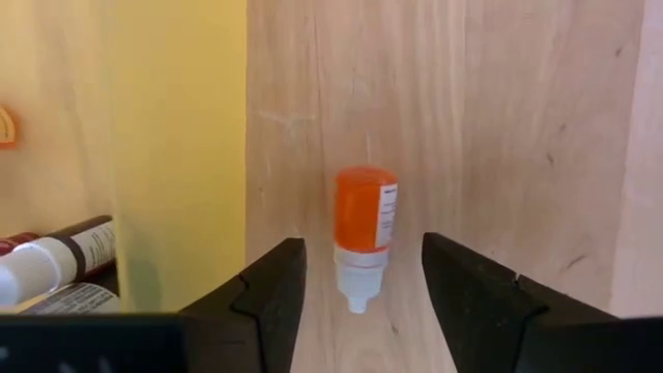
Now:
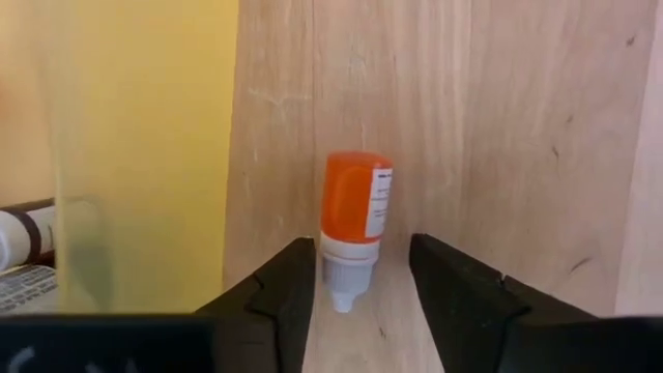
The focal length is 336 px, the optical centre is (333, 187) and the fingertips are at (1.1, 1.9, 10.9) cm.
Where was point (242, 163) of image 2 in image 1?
[258, 179]
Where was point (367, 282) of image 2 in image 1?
[378, 286]
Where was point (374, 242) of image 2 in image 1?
[383, 251]
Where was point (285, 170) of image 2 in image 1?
[297, 184]
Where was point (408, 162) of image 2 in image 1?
[411, 169]
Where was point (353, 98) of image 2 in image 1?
[357, 115]
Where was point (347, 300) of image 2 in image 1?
[361, 302]
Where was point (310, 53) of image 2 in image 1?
[315, 76]
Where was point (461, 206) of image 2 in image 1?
[463, 208]
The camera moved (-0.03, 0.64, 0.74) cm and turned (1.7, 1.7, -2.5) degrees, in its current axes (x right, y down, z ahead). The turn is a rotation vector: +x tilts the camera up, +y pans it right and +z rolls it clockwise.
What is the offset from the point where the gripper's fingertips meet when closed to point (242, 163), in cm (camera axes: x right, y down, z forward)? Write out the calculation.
Match in image 1: (258, 179)
Lens distortion: small
Without the rotation = (258, 179) rotated by (-1.7, -1.7, 2.5) degrees = (248, 185)
Parallax in y = 185 - 163 = 22 px
Pixels from centre = 185 - 187 = -2 px
Depth = (focal length * move down - pixels from centre * move ahead) / parallax = (336 * 0.64 - (-2) * 0.74) / 22 = (215.04 - (-1.48)) / 22 = 216.52 / 22 = 9.8 cm
Right of the camera = (x - centre x) * depth / focal length = (242 - 333) * 9.8 / 336 = -2.7 cm
Down from the camera = (y - centre y) * depth / focal length = (163 - 187) * 9.8 / 336 = -0.7 cm
From the fingertips = (right, down, depth) - fingertips = (-2.7, -0.7, 9.8) - (1.1, 1.9, 10.9) = (-3.8, -2.6, -1.1) cm
Between the fingers? no
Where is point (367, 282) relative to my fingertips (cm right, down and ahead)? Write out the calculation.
Match in image 1: (378, 286)
Lens distortion: small
Without the rotation = (378, 286) rotated by (-1.7, -1.7, 2.5) degrees = (364, 298)
Parallax in y = 298 - 282 = 16 px
Pixels from centre = 298 - 187 = 111 px
Depth = (focal length * move down - pixels from centre * move ahead) / parallax = (336 * 0.64 - 111 * 0.74) / 16 = (215.04 - 82.14) / 16 = 132.9 / 16 = 8.3 cm
Right of the camera = (x - centre x) * depth / focal length = (367 - 333) * 8.3 / 336 = 0.8 cm
Down from the camera = (y - centre y) * depth / focal length = (282 - 187) * 8.3 / 336 = 2.3 cm
From the fingertips = (right, down, depth) - fingertips = (0.8, 2.3, 8.3) - (1.1, 1.9, 10.9) = (-0.3, 0.4, -2.6) cm
Between the fingers? maybe
